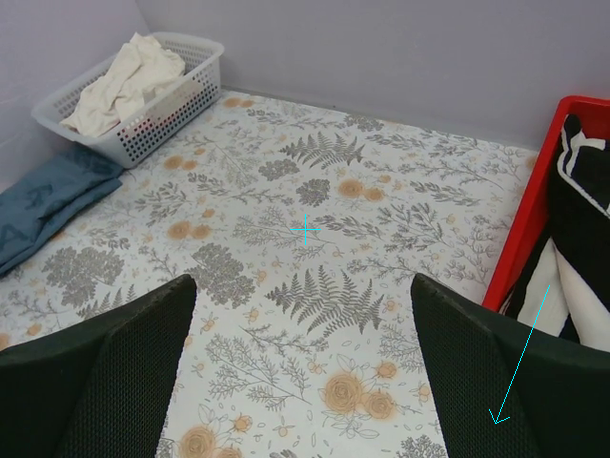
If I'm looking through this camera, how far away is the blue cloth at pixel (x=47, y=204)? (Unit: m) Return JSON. {"value_m": 0.667}
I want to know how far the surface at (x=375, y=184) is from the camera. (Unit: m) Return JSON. {"value_m": 0.601}
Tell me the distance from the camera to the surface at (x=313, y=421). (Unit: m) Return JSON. {"value_m": 0.405}
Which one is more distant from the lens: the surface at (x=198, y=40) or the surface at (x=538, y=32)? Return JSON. {"value": "surface at (x=198, y=40)"}
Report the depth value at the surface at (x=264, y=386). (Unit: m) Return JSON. {"value_m": 0.437}
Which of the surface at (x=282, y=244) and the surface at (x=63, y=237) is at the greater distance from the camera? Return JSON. {"value": "surface at (x=63, y=237)"}
